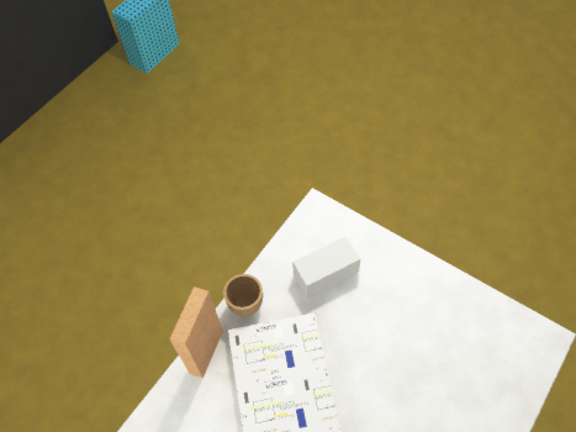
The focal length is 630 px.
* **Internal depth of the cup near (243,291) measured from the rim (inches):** 2.3 inches
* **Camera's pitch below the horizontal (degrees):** 59 degrees
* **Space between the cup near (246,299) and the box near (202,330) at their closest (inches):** 1.2 inches
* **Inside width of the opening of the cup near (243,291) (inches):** 2.4 inches
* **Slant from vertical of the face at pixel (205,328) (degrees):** 0 degrees
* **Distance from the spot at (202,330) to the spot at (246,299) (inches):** 6.5 inches
